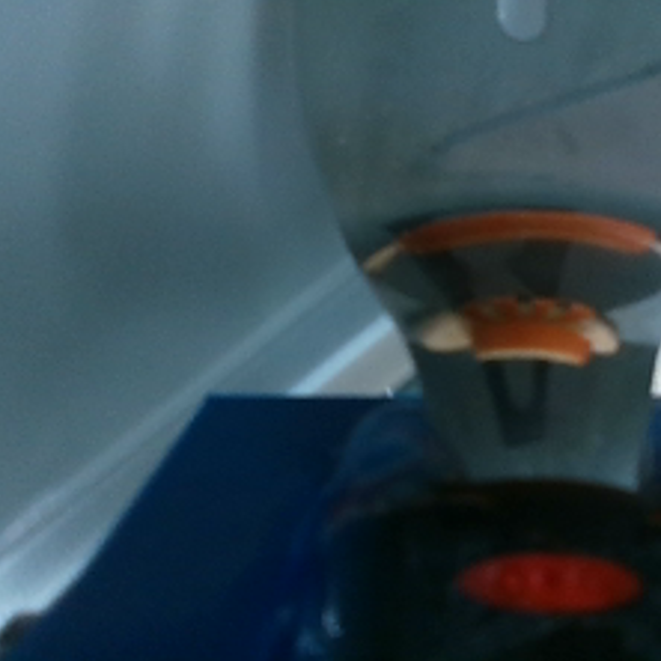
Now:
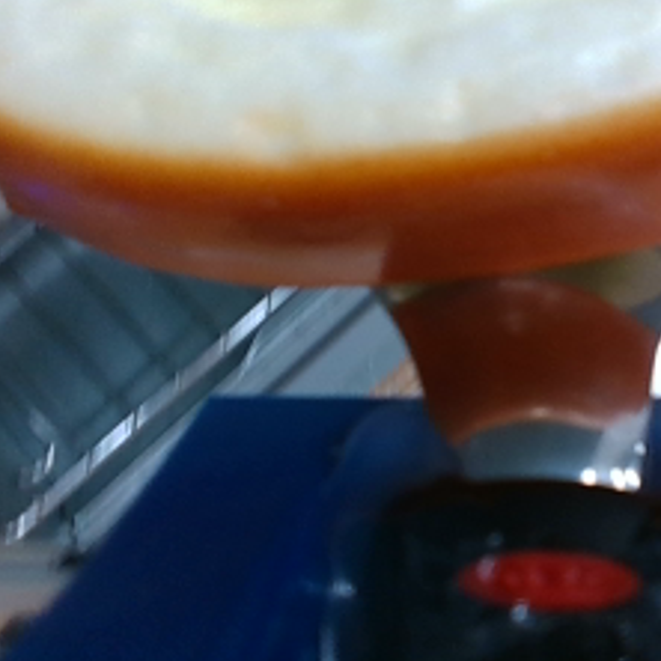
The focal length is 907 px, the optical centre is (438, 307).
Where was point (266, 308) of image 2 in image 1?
hidden
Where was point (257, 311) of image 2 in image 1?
hidden
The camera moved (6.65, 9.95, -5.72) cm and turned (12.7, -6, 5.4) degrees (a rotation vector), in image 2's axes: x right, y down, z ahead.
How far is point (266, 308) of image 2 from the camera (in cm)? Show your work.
Same point in image 1: hidden, so can't triangulate
Depth ≈ 28.3 cm
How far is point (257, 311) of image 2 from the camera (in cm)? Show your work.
Same point in image 1: hidden, so can't triangulate
Depth ≈ 28.1 cm
